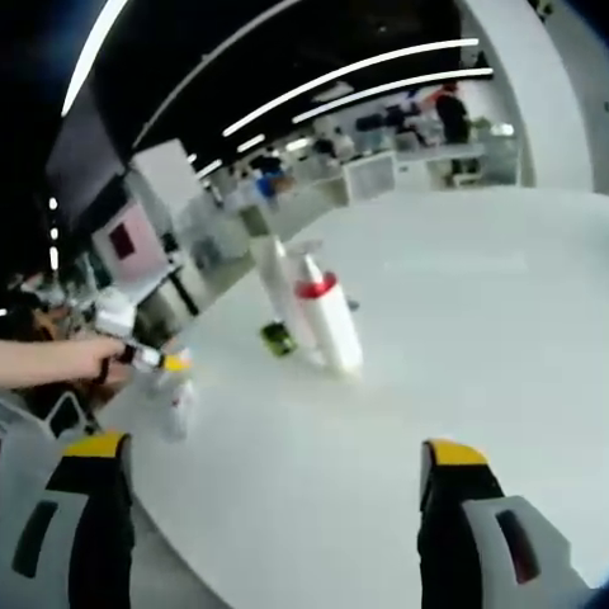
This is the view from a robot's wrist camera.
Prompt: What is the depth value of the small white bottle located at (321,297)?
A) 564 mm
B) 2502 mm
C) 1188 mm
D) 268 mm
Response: D) 268 mm

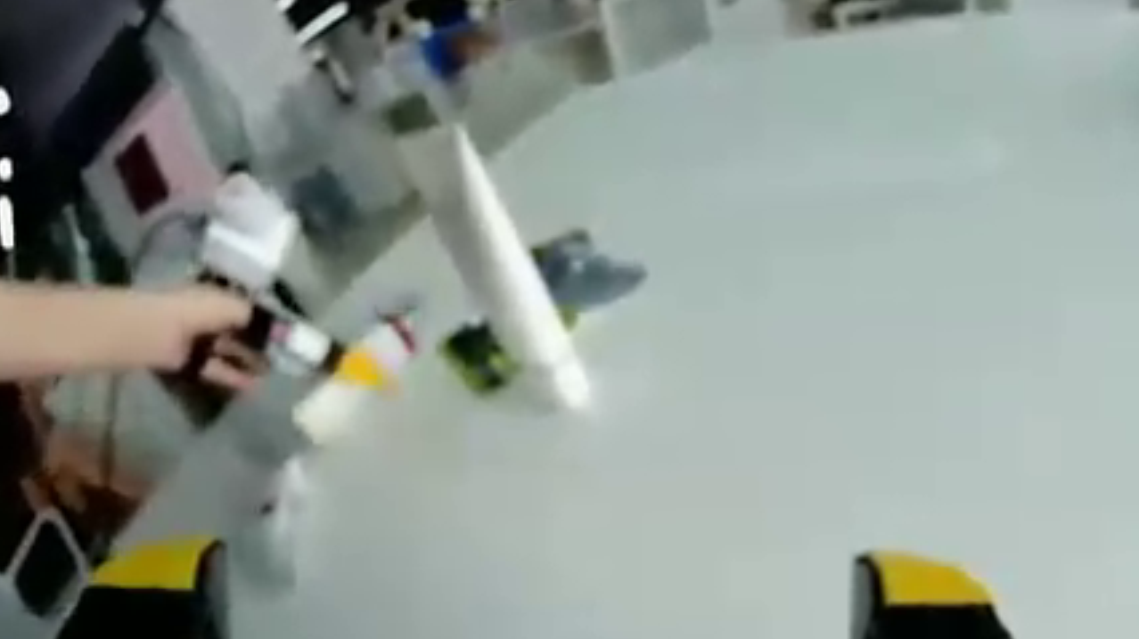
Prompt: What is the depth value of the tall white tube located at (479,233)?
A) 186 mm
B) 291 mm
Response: B) 291 mm

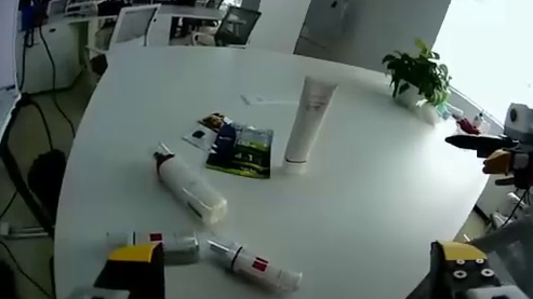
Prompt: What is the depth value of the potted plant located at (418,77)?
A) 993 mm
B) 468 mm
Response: A) 993 mm

